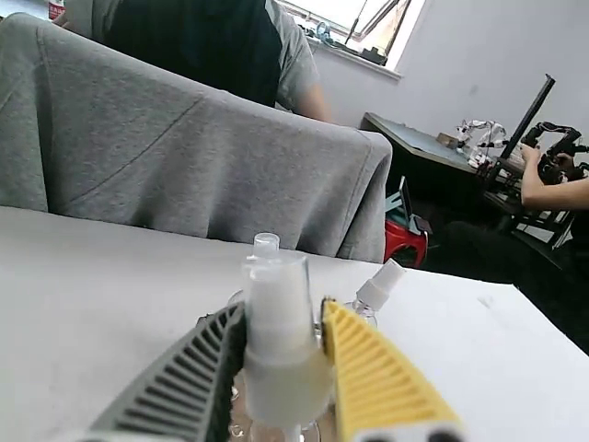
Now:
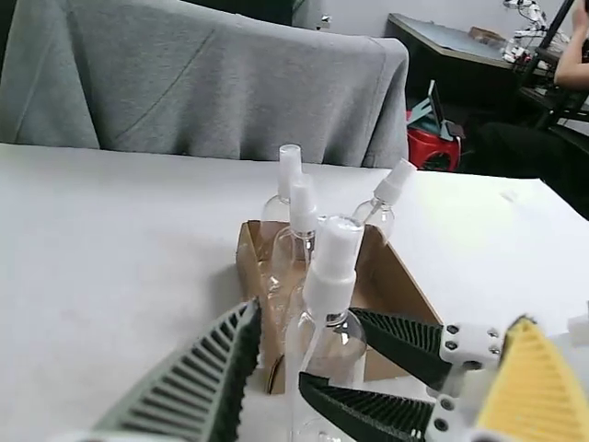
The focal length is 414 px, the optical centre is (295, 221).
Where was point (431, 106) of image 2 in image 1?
[401, 200]
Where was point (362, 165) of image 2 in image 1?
[337, 255]
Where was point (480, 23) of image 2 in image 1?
[447, 131]
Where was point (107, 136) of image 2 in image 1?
[59, 199]
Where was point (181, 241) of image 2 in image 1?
[124, 331]
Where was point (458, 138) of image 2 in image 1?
[426, 233]
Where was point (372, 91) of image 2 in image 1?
[354, 182]
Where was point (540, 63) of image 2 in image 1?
[501, 172]
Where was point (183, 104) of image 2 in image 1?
[152, 174]
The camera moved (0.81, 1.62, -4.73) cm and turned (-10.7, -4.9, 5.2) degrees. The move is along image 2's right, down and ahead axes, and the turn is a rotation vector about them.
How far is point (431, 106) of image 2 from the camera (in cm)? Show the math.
Match in image 1: (401, 200)
Lens distortion: small
With the camera's turn undone = (401, 200) rotated by (10.7, 4.9, -5.2) degrees = (437, 107)
Disparity in x = 437 - 431 = 6 px, too small to triangulate
Depth ≈ 165.8 cm
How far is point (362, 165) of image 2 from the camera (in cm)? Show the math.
Match in image 1: (337, 255)
Lens distortion: small
With the camera's turn undone = (337, 255) rotated by (10.7, 4.9, -5.2) degrees = (373, 172)
Disparity in x = 373 - 362 = 11 px
Pixels from centre = 373 - 295 = 78 px
Depth = (focal length · move right - pixels from centre · move ahead) / disparity = (414 · 0.81 - 78 · (-4.73)) / 11 = (335.34 - (-368.94)) / 11 = 704.28 / 11 = 64.0 cm
